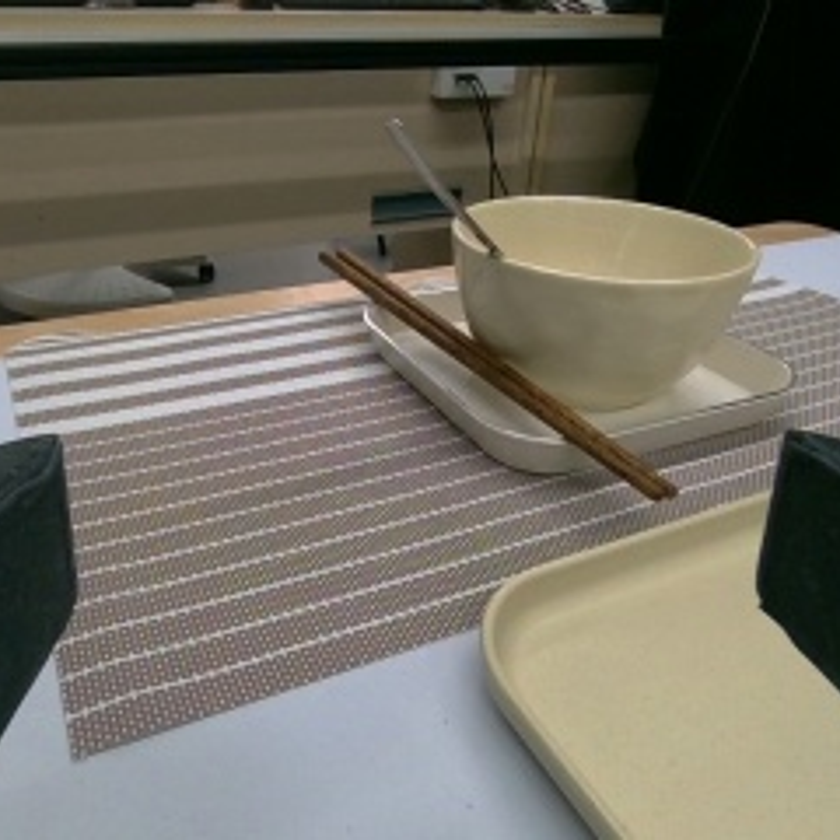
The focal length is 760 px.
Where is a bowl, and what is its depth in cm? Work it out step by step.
Pixel: (603, 302)
Edges: (463, 302), (736, 302)
Span in pixels = 736 - 463 = 273 px
True span ~ 10.0 cm
Depth = focal length * true span / span in pixels = 760 * 10.0 / 273 = 27.8 cm
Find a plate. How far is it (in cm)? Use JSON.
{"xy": [736, 372], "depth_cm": 33.7}
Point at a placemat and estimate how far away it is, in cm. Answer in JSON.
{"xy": [302, 526], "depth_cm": 25.0}
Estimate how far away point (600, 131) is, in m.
1.672
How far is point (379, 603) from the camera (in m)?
0.219
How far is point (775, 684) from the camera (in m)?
0.192
